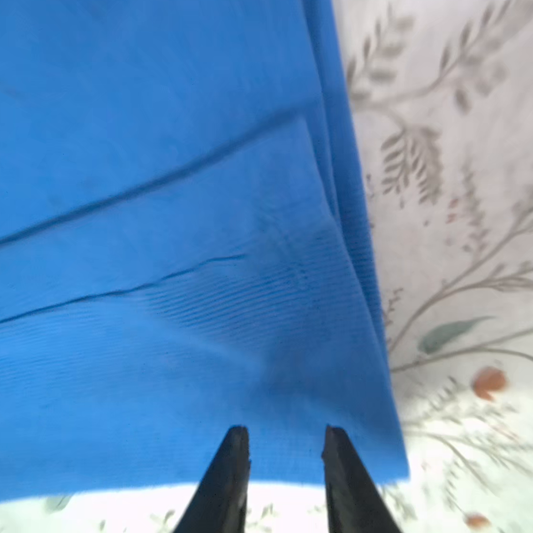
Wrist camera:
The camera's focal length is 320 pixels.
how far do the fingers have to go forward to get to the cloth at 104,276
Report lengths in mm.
29mm
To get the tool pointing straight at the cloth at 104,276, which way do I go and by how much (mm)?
58mm to the left, then 38mm up
